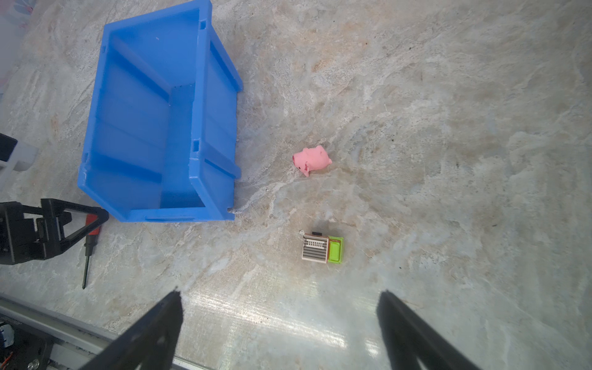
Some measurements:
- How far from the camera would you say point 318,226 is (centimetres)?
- About 27.6 cm.
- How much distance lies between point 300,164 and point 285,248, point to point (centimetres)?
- About 10.7 cm.
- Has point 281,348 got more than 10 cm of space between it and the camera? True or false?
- True.
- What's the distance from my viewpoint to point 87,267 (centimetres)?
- About 34.5 cm.
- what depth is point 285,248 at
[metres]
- About 0.280 m.
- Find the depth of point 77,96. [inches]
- About 16.8 in.
